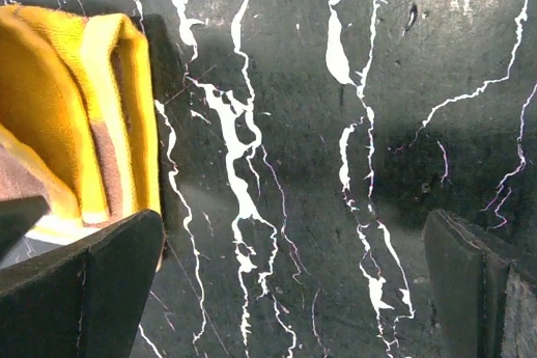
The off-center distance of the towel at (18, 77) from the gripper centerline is 0.127 metres to the left.
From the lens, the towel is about 0.204 metres away.
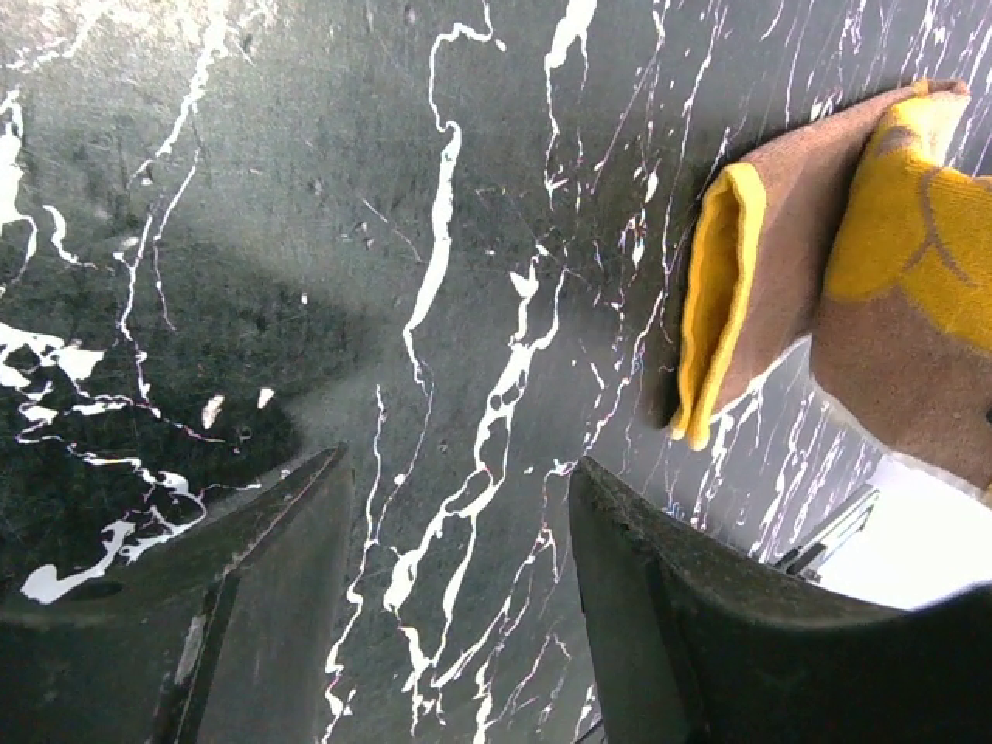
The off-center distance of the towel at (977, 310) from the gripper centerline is 0.196 metres to the right.
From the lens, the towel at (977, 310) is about 0.253 metres away.
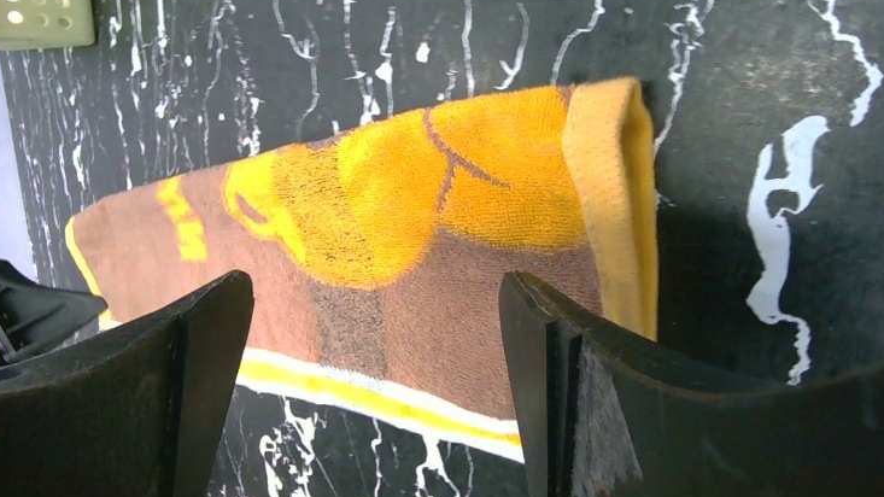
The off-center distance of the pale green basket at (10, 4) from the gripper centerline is 0.263 metres to the left.
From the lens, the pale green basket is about 0.363 metres away.
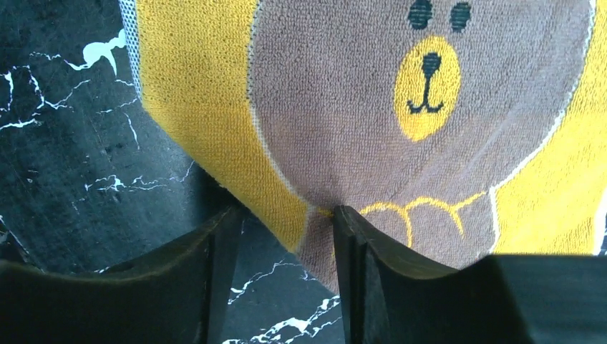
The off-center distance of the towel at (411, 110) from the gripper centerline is 0.058 metres to the right.
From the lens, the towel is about 0.142 metres away.
